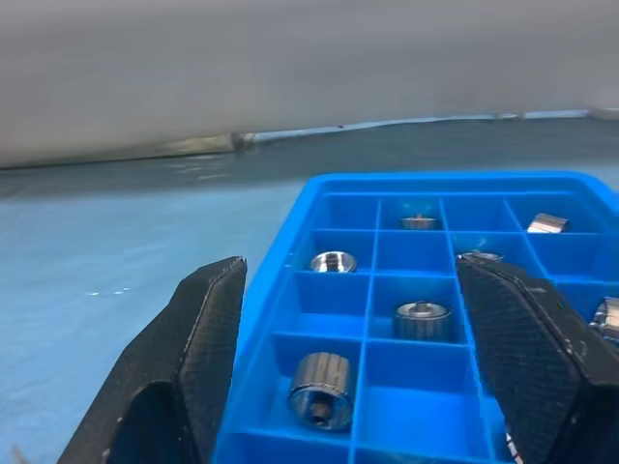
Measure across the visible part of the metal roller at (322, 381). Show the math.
True span ~ 3.7 cm
Edge pixels: (317, 428), (326, 352)
Apparent span = sqrt((326 - 317)**2 + (428 - 352)**2) = 77 px
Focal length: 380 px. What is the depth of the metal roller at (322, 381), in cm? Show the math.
Depth = focal length * true span / apparent span = 380 * 3.7 / 77 = 18.3 cm
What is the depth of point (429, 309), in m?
0.216
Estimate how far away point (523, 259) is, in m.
0.253
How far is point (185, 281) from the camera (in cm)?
8.2
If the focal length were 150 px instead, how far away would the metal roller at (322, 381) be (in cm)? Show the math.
Depth = focal length * true span / apparent span = 150 * 3.7 / 77 = 7.2 cm
